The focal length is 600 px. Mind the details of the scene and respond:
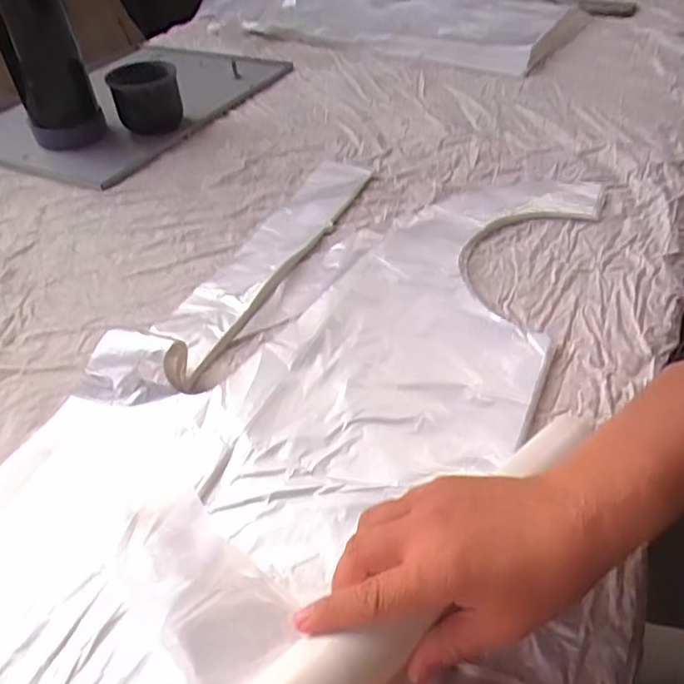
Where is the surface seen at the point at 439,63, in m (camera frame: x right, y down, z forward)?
(0.151, -0.429, 0.921)

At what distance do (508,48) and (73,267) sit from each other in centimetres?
73.2

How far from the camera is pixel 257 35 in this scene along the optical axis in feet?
3.464

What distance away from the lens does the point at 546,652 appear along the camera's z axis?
30.0cm

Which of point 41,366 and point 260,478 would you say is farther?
point 41,366

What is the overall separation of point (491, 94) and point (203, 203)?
448 millimetres

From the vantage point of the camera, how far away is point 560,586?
263 mm

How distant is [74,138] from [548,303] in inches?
25.28

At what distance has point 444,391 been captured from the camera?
429 millimetres

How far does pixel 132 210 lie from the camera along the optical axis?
658mm

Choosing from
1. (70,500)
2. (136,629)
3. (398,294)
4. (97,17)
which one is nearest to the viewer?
(136,629)

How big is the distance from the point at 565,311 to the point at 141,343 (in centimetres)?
33.6

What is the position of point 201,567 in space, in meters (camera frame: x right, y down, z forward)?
(-0.074, 0.119, 0.314)

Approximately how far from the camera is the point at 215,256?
22.85 inches

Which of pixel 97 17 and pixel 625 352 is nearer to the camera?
pixel 625 352

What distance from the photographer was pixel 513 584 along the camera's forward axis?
10.26 inches

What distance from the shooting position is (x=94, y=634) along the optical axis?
0.312 meters

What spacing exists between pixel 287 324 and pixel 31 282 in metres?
0.265

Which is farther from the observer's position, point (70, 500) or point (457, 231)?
point (457, 231)

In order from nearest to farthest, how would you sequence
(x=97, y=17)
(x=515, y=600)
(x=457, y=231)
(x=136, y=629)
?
1. (x=515, y=600)
2. (x=136, y=629)
3. (x=457, y=231)
4. (x=97, y=17)

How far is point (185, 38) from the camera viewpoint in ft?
3.713

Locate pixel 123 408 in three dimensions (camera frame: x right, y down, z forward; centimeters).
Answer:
(-15.7, 4.8, 43.0)

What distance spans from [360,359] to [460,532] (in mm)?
203
